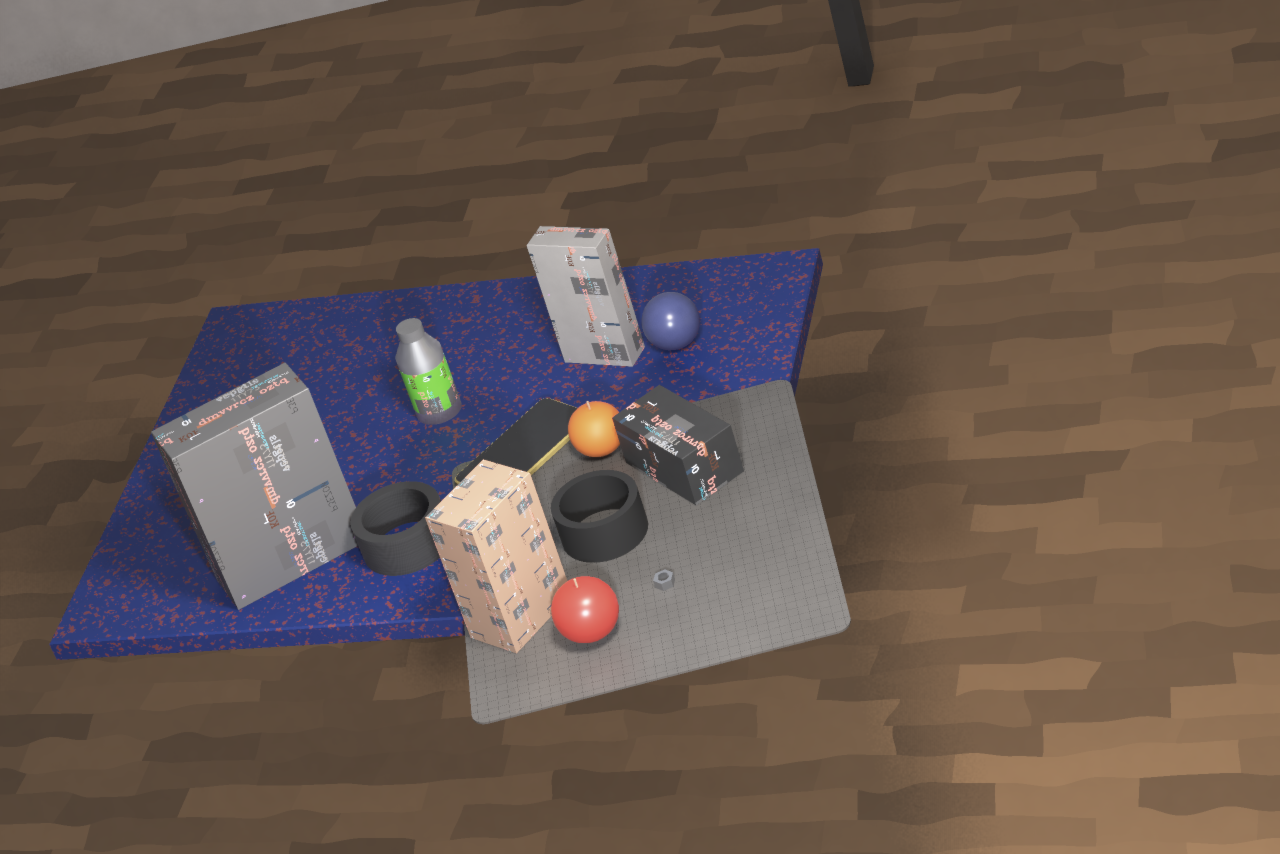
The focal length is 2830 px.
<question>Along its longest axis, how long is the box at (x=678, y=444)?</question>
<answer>Around 0.14 metres.</answer>
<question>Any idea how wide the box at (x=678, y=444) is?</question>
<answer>Around 0.09 metres.</answer>
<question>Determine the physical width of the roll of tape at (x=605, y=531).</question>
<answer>Around 0.09 metres.</answer>
